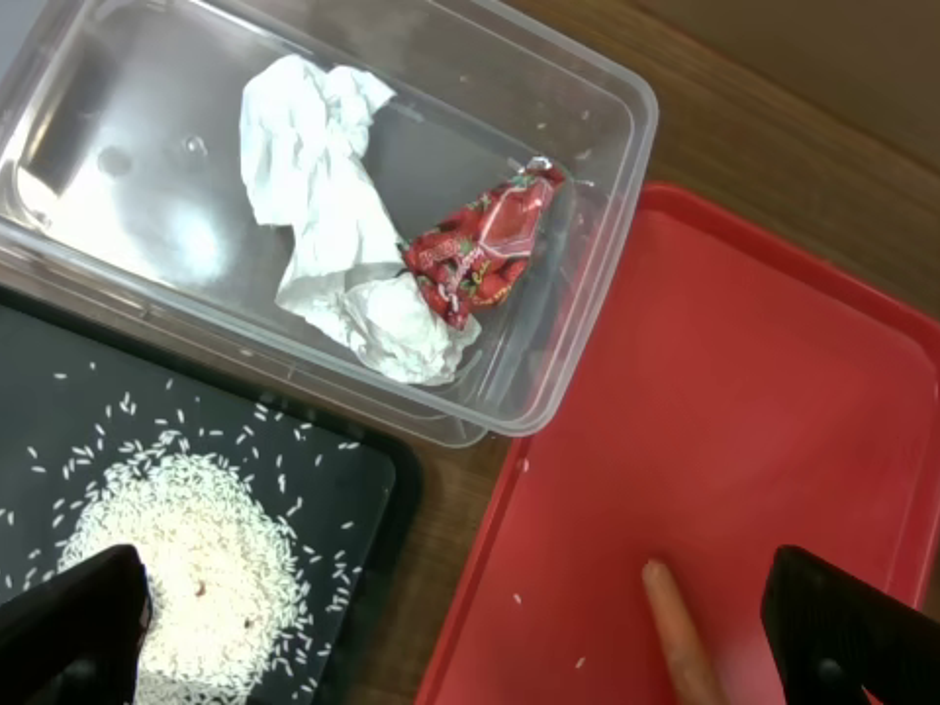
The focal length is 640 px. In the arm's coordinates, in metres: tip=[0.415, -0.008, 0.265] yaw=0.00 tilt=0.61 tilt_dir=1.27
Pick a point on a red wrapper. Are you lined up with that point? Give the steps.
Red wrapper: at (467, 261)
Where the gripper would land if it went straight down: (359, 472)
Gap right in the image ≈ 0.054 m
Gap up in the image ≈ 0.117 m
Image right, in the arm's axes = (cos(yaw), sin(yaw)) = (cos(0.00), sin(0.00)) = (1.000, 0.000)
Image up, in the arm's axes = (-sin(yaw), cos(yaw)) = (0.000, 1.000)
Move = gap right · image right + gap up · image up = 0.054 · (1.000, 0.000) + 0.117 · (0.000, 1.000) = (0.054, 0.117) m
Target = tip + move = (0.415, -0.008) + (0.054, 0.117) = (0.469, 0.109) m
Distance to move = √(0.054² + 0.117²) = 0.129 m
Lined up (within 0.02 m)? 0.129 ≥ 0.02, so no
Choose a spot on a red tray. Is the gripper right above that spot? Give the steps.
Red tray: at (754, 431)
Where the gripper would land if it went straight down: (359, 472)
Gap right in the image ≈ 0.255 m
Gap up in the image ≈ 0.025 m
Image right, in the arm's axes = (cos(yaw), sin(yaw)) = (cos(0.00), sin(0.00)) = (1.000, 0.000)
Image up, in the arm's axes = (-sin(yaw), cos(yaw)) = (0.000, 1.000)
Move = gap right · image right + gap up · image up = 0.255 · (1.000, 0.000) + 0.025 · (0.000, 1.000) = (0.255, 0.025) m
Target = tip + move = (0.415, -0.008) + (0.255, 0.025) = (0.670, 0.017) m
Distance to move = √(0.255² + 0.025²) = 0.256 m
Lined up (within 0.02 m)? 0.256 ≥ 0.02, so no
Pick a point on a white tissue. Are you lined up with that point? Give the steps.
White tissue: at (310, 108)
Where the gripper would land if it went straight down: (359, 472)
Gap right in the image ≈ -0.034 m
Gap up in the image ≈ 0.191 m
Image right, in the arm's axes = (cos(yaw), sin(yaw)) = (cos(0.00), sin(0.00)) = (1.000, 0.000)
Image up, in the arm's axes = (-sin(yaw), cos(yaw)) = (0.000, 1.000)
Move = gap right · image right + gap up · image up = -0.034 · (1.000, 0.000) + 0.191 · (0.000, 1.000) = (-0.034, 0.191) m
Target = tip + move = (0.415, -0.008) + (-0.034, 0.191) = (0.381, 0.183) m
Distance to move = √((-0.034)² + 0.191²) = 0.194 m
Lined up (within 0.02 m)? 0.194 ≥ 0.02, so no
